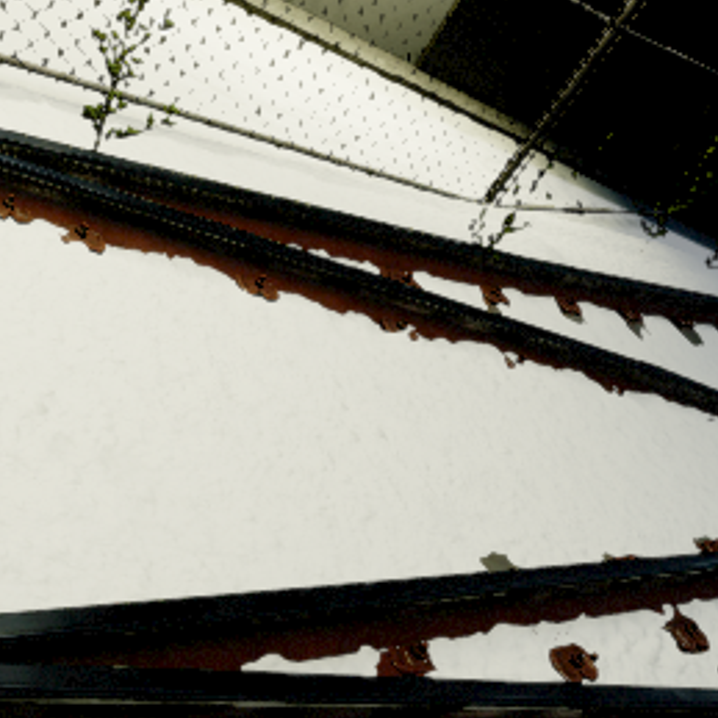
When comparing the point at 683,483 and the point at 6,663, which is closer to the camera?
the point at 6,663

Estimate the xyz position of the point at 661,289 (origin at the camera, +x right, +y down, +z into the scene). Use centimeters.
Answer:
(200, -42, 638)

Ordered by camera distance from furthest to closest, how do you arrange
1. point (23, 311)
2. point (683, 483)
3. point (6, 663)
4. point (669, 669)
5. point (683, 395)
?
point (683, 395) > point (683, 483) > point (669, 669) > point (23, 311) > point (6, 663)

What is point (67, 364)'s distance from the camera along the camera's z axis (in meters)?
2.72

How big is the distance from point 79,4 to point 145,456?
431 centimetres

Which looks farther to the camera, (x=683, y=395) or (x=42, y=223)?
(x=683, y=395)

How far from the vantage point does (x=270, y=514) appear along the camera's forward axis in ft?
8.82

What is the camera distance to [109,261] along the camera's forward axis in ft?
10.8

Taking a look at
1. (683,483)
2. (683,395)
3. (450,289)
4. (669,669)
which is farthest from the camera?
(683,395)

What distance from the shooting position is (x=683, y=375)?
5.93 metres

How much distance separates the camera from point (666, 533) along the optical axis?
4062 millimetres

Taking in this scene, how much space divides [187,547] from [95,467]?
0.35 metres

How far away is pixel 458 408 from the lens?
395 cm

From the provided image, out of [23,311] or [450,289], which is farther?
[450,289]

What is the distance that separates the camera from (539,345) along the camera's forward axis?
476cm

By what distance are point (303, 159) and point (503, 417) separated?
2570 mm

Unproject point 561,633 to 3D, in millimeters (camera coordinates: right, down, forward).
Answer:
(677, 948, 3037)

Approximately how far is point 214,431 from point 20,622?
1.24m

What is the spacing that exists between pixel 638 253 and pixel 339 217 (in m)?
4.25

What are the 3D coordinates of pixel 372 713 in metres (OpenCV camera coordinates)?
(0.03, 0.92, 2.21)

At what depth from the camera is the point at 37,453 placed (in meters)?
2.36

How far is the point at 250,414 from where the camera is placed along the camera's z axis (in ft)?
10.2

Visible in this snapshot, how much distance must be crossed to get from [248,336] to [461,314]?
1.29 meters
